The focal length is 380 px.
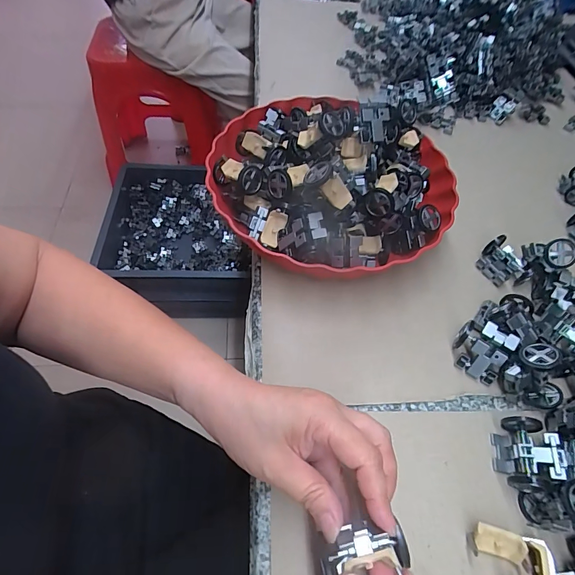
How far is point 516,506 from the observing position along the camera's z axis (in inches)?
10.82

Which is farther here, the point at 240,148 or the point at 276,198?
the point at 240,148

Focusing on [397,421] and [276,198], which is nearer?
[397,421]

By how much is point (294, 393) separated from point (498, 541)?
0.173 meters

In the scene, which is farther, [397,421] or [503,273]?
[503,273]

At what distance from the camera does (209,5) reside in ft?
4.388

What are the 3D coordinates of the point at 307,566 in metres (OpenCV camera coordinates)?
(0.012, 0.177, 0.240)

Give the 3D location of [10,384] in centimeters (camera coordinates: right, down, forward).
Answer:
(-14.8, 5.2, 20.2)

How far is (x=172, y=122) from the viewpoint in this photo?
171.0cm

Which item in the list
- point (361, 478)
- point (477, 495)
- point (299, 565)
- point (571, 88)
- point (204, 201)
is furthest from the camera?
point (204, 201)

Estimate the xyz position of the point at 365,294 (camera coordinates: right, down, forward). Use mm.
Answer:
(73, 6, 353)

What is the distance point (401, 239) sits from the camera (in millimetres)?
371

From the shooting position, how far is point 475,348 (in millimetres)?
321

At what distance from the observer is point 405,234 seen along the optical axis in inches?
14.53

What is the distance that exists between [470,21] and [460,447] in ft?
2.025

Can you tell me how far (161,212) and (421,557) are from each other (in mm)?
1195

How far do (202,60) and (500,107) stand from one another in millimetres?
827

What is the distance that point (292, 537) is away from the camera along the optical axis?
9.81 inches

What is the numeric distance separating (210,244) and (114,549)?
0.971 meters

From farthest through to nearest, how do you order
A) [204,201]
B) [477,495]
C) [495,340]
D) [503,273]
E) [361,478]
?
[204,201], [503,273], [495,340], [477,495], [361,478]

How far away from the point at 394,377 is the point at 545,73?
22.38 inches

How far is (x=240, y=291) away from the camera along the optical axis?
104.6 centimetres

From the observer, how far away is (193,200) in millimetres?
1260
